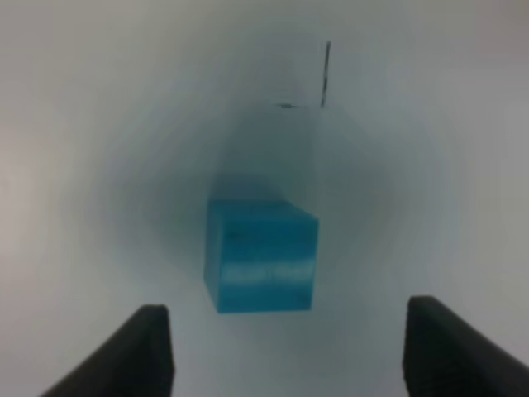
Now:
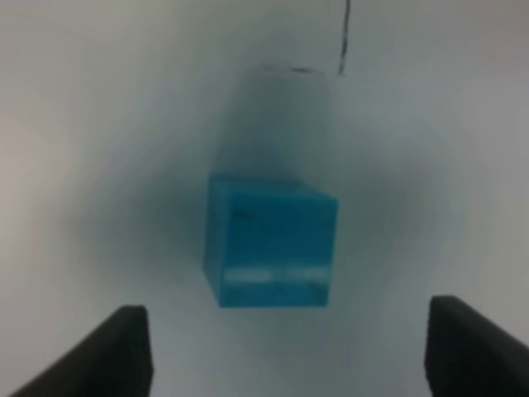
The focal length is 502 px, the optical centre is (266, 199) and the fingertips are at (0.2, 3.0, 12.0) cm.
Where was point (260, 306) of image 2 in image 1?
[251, 312]
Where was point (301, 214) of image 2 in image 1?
[286, 233]
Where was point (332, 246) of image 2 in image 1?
[314, 258]
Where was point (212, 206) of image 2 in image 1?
[210, 227]
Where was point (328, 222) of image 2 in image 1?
[310, 239]
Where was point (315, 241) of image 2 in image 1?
[299, 254]
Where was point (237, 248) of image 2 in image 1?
[231, 263]
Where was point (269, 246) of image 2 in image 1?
[259, 260]
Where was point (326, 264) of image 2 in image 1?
[310, 273]
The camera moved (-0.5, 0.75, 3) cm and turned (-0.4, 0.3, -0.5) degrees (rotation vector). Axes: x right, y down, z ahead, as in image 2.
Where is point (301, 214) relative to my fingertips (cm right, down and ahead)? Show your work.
In image 1: (286, 233)
Lens distortion: small
With the camera's turn undone = (286, 233) rotated by (0.4, -0.3, 0.5) degrees = (283, 230)
Parallax in x = 283 - 301 = -18 px
Pixels from centre = 283 - 266 = 17 px
Depth = (focal length · move right - pixels from centre · move ahead) / parallax = (502 · (-0.5) - 17 · 3) / (-18) = (-251 - 51) / (-18) = -302 / (-18) = 16.8 cm
Right of the camera = (x - centre x) · depth / focal length = (301 - 266) · 16.8 / 502 = 1.2 cm
Down from the camera = (y - centre y) · depth / focal length = (214 - 199) · 16.8 / 502 = 0.5 cm
From the fingertips = (right, down, depth) - fingertips = (1.2, 0.5, 16.8) - (0.2, 3.0, 12.0) = (1.0, -2.5, 4.8) cm
Would the fingertips close on that exact spot? no
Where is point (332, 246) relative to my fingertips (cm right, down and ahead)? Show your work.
In image 1: (314, 258)
Lens distortion: small
With the camera's turn undone = (314, 258) rotated by (0.4, -0.3, 0.5) degrees = (311, 255)
Parallax in x = 311 - 332 = -21 px
Pixels from centre = 311 - 266 = 45 px
Depth = (focal length · move right - pixels from centre · move ahead) / parallax = (502 · (-0.5) - 45 · 3) / (-21) = (-251 - 135) / (-21) = -386 / (-21) = 18.4 cm
Right of the camera = (x - centre x) · depth / focal length = (332 - 266) · 18.4 / 502 = 2.4 cm
Down from the camera = (y - centre y) · depth / focal length = (246 - 199) · 18.4 / 502 = 1.7 cm
From the fingertips = (right, down, depth) - fingertips = (2.4, 1.7, 18.4) - (0.2, 3.0, 12.0) = (2.2, -1.3, 6.4) cm
Would the fingertips close on that exact spot? no
